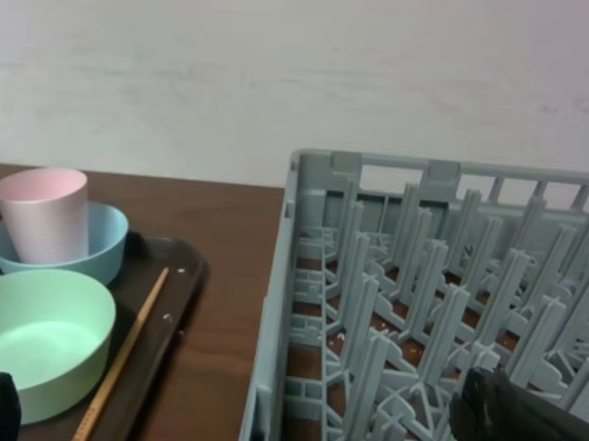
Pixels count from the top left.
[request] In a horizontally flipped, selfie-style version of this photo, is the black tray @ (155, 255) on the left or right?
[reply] right
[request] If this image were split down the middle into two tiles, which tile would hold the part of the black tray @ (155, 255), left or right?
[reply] left
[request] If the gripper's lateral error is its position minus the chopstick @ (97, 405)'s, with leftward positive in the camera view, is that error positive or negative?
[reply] negative
